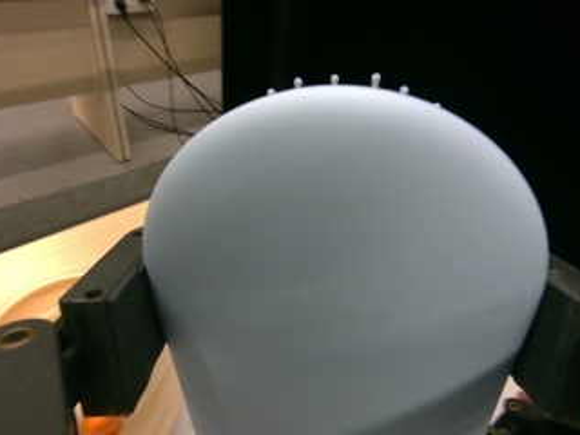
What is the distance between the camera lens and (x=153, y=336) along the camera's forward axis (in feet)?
0.27

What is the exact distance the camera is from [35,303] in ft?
0.77

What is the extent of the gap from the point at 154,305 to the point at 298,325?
3.3 cm

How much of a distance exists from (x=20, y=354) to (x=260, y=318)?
38 mm

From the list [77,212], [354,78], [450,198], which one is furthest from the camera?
[77,212]

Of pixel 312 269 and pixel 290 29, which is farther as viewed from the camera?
pixel 290 29

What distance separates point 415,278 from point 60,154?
1985 millimetres

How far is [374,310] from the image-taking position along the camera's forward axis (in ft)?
0.22

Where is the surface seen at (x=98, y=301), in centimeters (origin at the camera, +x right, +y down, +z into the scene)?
(-3.3, 1.5, 6.7)

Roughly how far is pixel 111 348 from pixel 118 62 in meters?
1.67

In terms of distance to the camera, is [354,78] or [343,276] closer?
[343,276]

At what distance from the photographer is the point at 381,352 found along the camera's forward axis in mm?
70

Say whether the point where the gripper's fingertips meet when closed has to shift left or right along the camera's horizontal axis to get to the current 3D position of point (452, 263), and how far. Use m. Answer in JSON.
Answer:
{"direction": "right", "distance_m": 0.019}

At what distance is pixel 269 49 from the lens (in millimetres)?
1393

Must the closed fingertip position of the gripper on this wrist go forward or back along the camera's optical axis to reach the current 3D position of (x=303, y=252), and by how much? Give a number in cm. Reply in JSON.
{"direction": "back", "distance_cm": 4.5}

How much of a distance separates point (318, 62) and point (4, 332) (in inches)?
54.01

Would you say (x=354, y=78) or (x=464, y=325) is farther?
(x=354, y=78)

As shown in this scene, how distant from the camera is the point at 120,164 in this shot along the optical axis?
5.595 feet

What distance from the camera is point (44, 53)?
135.9 cm

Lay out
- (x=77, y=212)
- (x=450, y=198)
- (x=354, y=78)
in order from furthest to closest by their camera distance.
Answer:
(x=77, y=212) → (x=354, y=78) → (x=450, y=198)

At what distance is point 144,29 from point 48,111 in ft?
3.18

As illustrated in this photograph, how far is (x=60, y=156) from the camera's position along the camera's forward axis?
172.0 cm

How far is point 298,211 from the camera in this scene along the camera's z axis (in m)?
0.07

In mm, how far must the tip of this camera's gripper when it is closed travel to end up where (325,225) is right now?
46

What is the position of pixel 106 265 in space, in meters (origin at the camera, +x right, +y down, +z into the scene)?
(-0.038, 0.010, 0.080)

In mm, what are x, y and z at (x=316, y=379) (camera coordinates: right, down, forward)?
(5, 30, 72)

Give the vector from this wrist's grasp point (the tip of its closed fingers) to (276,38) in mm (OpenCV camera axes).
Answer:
(-55, -607, 1201)
